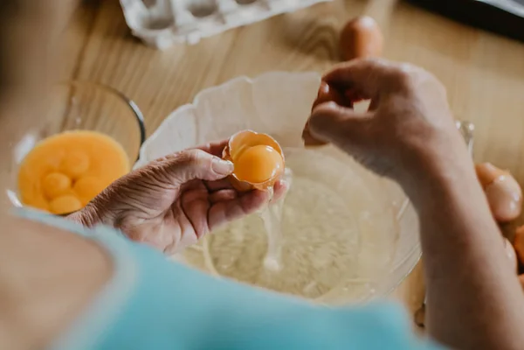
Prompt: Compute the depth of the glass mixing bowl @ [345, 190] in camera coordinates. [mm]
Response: 695 mm

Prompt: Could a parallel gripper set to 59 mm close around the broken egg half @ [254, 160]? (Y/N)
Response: Y

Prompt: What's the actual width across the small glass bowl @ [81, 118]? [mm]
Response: 110 mm

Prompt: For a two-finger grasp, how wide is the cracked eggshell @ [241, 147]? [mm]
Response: 44 mm

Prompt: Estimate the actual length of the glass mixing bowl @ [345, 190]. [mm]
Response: 220 mm

